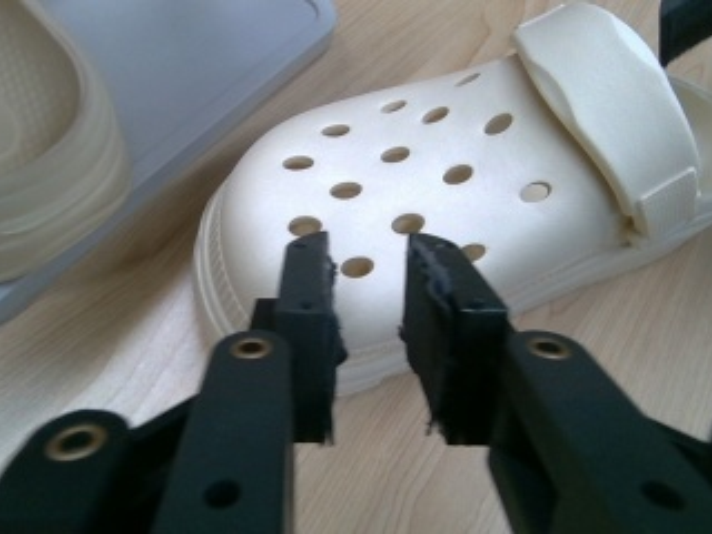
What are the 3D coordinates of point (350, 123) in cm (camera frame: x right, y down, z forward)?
(-0.2, -4.9, 16.4)

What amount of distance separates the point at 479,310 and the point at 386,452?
0.122m

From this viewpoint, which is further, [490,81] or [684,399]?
[684,399]

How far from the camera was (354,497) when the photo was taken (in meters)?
0.172

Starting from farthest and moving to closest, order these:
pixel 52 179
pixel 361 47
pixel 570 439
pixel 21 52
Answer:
pixel 361 47 > pixel 21 52 > pixel 52 179 > pixel 570 439

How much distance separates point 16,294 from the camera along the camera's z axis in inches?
6.37

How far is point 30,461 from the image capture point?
0.173ft

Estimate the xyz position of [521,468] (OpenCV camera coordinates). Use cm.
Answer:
(2.4, 3.0, 7.3)

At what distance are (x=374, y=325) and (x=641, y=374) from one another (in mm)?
165

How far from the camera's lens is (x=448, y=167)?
15.5 centimetres

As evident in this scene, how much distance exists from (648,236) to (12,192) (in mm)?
195

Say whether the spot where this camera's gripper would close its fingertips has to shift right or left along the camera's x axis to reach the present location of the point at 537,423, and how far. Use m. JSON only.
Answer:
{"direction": "right", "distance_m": 0.022}

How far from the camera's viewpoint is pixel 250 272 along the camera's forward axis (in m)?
0.128

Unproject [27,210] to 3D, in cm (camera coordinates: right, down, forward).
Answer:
(-9.5, -1.6, 13.2)

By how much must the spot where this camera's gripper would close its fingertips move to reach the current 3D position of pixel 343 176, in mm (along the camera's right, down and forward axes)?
(-6, -30, 39)

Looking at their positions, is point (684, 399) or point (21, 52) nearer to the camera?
point (21, 52)

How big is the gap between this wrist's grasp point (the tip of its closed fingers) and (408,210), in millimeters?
40

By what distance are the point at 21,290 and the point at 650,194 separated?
0.686 ft

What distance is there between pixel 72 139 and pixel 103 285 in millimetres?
64

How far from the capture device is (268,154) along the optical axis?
0.153 metres

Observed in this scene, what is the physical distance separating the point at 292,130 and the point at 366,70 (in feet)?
0.399

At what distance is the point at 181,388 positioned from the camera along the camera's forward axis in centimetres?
17.1

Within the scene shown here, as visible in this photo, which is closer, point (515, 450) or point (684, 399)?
point (515, 450)

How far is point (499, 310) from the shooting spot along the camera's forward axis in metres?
0.078

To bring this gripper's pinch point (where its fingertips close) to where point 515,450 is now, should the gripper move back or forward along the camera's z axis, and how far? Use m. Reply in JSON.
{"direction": "back", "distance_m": 0.037}

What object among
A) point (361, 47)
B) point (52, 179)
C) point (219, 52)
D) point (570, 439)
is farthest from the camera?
point (361, 47)

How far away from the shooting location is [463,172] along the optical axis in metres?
0.157
